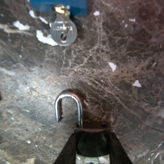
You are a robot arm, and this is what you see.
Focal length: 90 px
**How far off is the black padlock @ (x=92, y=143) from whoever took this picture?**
0.082 metres.

